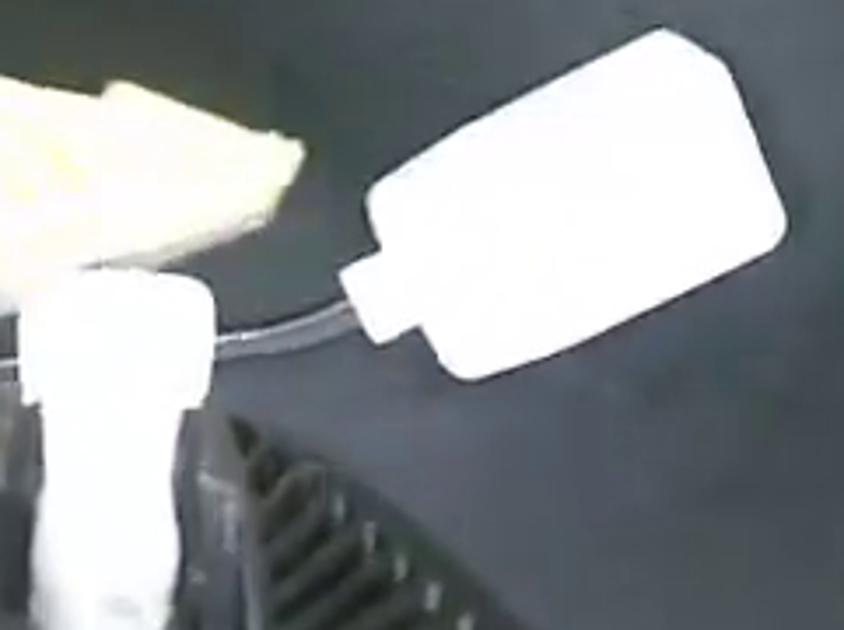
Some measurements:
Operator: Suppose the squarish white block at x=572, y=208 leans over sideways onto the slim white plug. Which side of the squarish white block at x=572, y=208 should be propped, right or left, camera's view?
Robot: left
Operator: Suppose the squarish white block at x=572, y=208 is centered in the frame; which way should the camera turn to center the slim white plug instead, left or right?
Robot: left
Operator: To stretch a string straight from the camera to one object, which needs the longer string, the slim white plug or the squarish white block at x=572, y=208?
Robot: the squarish white block
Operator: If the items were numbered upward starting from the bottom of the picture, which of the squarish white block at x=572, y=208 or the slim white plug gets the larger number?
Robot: the squarish white block
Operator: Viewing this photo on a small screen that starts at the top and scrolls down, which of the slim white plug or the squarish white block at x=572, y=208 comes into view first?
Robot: the squarish white block
